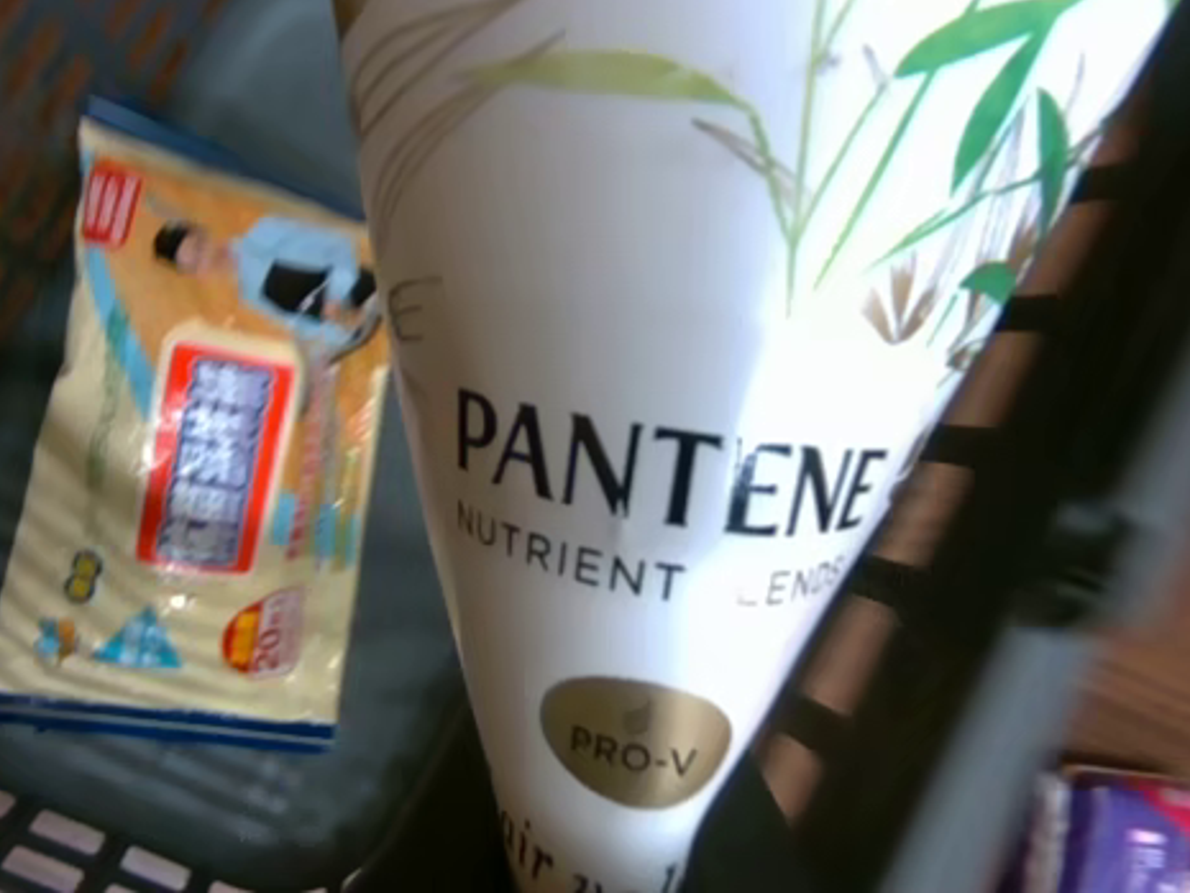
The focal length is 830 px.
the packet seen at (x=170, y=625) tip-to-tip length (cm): 22.0
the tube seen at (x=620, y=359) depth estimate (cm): 5.4
